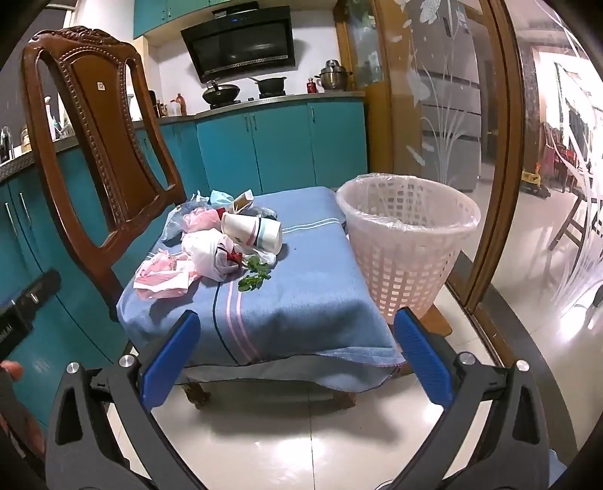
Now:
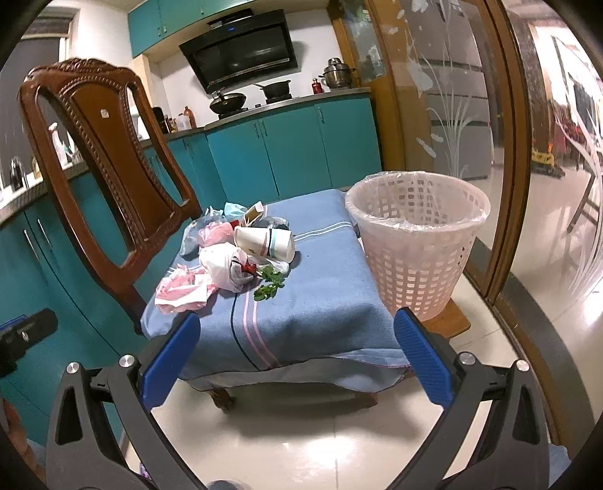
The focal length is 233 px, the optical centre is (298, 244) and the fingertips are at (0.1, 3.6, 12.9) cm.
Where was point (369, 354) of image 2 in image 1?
[356, 352]
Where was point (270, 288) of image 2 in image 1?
[256, 279]
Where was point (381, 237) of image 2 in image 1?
[372, 235]
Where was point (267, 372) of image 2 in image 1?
[247, 368]
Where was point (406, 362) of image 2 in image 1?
[395, 361]
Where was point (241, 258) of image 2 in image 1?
[227, 245]
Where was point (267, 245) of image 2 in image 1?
[255, 234]
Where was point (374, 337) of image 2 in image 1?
[363, 335]
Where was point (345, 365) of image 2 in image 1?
[331, 362]
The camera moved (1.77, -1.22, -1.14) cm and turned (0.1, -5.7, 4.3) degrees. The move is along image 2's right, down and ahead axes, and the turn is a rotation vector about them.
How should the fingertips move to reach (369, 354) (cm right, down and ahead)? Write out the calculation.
In image 1: (356, 352)
Lens distortion: too large to triangulate
Estimated depth ≈ 27.2 cm
Right of the camera ≈ 9.4 cm
Down from the camera ≈ 14.5 cm
Offset = (right, down, depth) - fingertips = (9.4, 14.5, 27.2) - (0.1, 3.6, 12.9) = (9.3, 10.9, 14.3) cm
Between the fingers? no
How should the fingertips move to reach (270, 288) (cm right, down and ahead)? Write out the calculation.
In image 1: (256, 279)
Lens distortion: small
With the camera's turn undone = (256, 279) rotated by (-0.1, 5.7, -4.3) degrees = (282, 281)
Shift in x = 282 - 270 = 12 px
Pixels from centre = 282 - 298 = -16 px
Depth = (focal length × move right - pixels from centre × move ahead) / shift = (233 × 1.77 - (-16) × (-1.14)) / 12 = (412.41 - 18.24) / 12 = 394.17 / 12 = 32.8 cm
Right of the camera = (x - centre x) × depth / focal length = (270 - 298) × 32.8 / 233 = -3.9 cm
Down from the camera = (y - centre y) × depth / focal length = (288 - 244) × 32.8 / 233 = 6.2 cm
Offset = (right, down, depth) - fingertips = (-3.9, 6.2, 32.8) - (0.1, 3.6, 12.9) = (-4.0, 2.6, 19.9) cm
Between the fingers? no
